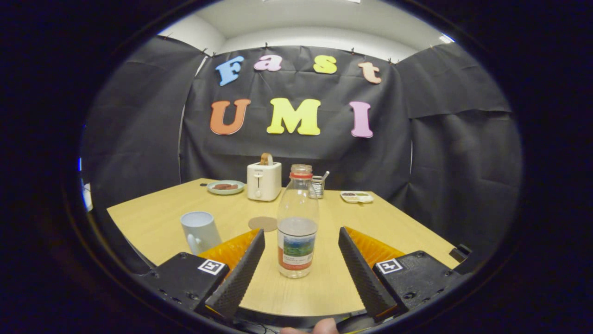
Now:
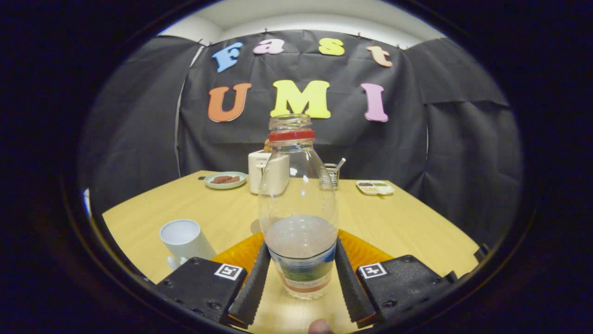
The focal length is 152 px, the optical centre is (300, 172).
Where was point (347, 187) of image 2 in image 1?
[331, 196]
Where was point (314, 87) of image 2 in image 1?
[307, 106]
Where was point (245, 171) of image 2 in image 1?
[243, 180]
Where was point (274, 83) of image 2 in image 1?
[271, 101]
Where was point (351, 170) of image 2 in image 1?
[336, 182]
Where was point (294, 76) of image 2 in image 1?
[289, 94]
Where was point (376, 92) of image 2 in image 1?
[363, 110]
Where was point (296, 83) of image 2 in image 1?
[290, 101]
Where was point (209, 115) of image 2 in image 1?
[211, 127]
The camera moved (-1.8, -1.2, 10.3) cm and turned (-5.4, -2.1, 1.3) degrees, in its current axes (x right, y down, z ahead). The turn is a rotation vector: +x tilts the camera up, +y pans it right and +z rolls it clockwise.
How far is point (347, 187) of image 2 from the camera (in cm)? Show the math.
Match in image 1: (331, 196)
Lens distortion: small
Corrected for the turn = (331, 196) rotated by (5.4, 2.1, -1.3) degrees = (337, 181)
Parallax in x = 337 - 347 = -10 px
Pixels from centre = 337 - 300 = 37 px
Depth = (focal length * move right - pixels from centre * move ahead) / parallax = (152 * (-1.8) - 37 * 10.3) / (-10) = (-273.6 - 381.1) / (-10) = -654.7 / (-10) = 65.5 cm
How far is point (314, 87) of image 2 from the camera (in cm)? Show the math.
Match in image 1: (307, 106)
Lens distortion: too large to triangulate
Depth ≈ 78.9 cm
